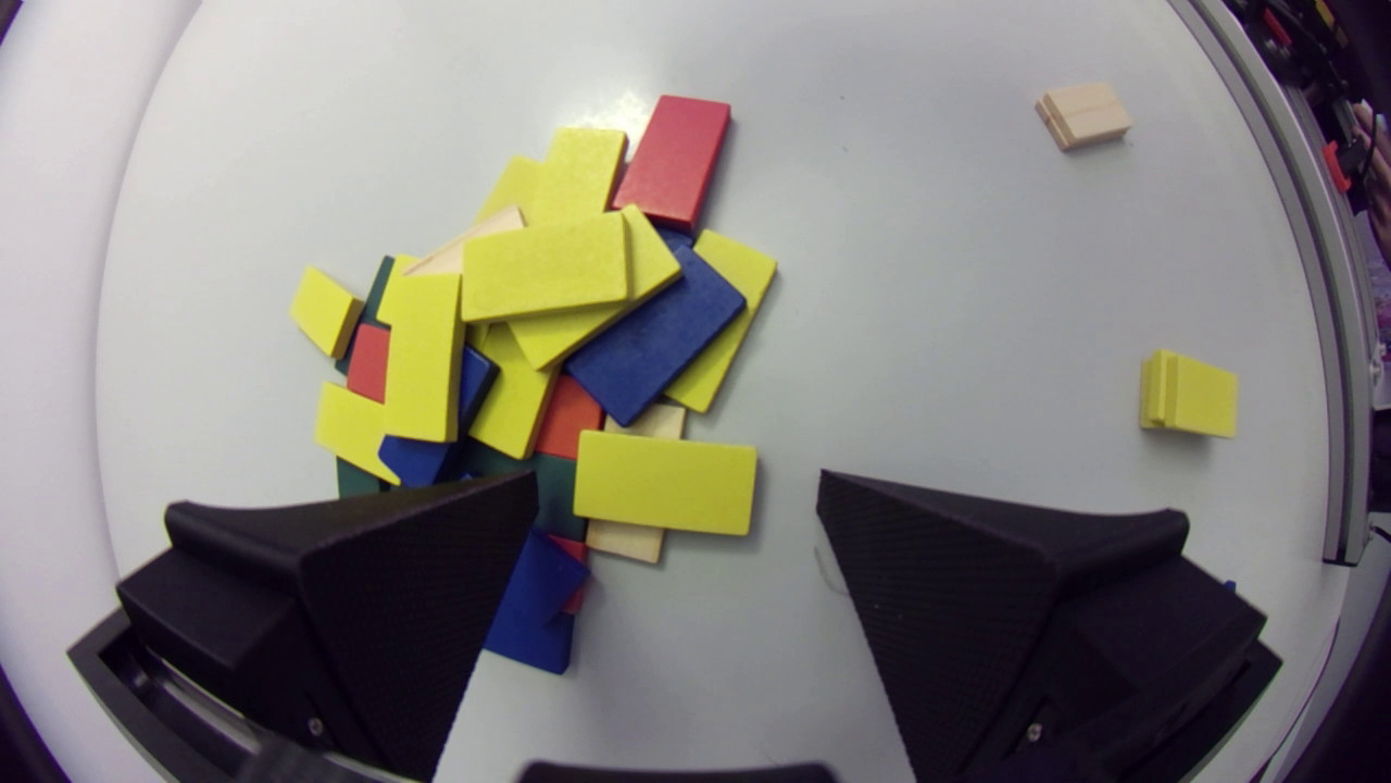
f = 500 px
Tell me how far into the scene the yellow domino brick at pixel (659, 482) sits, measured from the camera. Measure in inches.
I'd estimate 4.4 in.
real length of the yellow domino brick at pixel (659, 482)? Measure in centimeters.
4.2 cm or so.
